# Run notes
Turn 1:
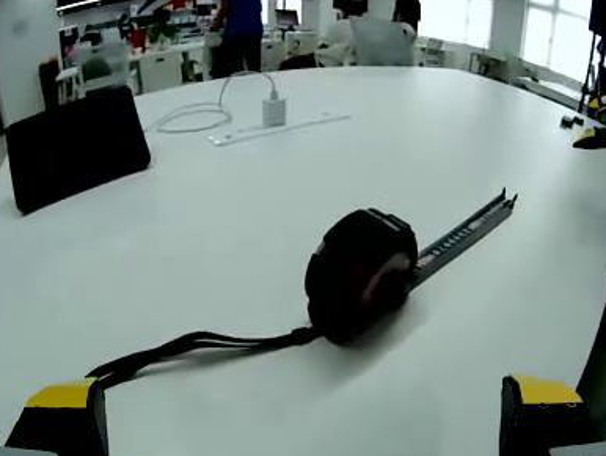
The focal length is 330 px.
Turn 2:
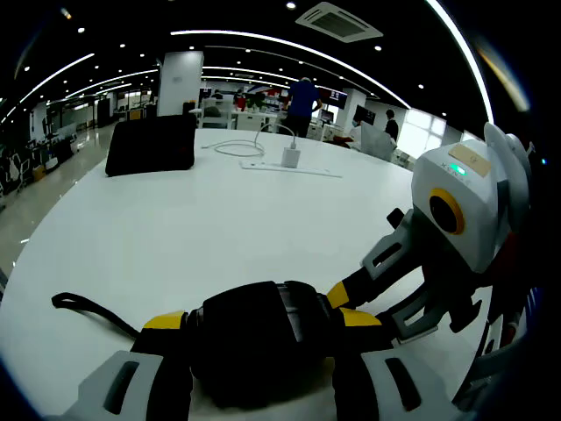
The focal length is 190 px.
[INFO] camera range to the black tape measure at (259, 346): 63 mm
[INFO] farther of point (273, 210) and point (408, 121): point (408, 121)
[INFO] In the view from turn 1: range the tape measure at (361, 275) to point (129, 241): 258 mm
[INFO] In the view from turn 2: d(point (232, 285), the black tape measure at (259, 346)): 118 mm
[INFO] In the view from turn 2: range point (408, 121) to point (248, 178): 6910 mm
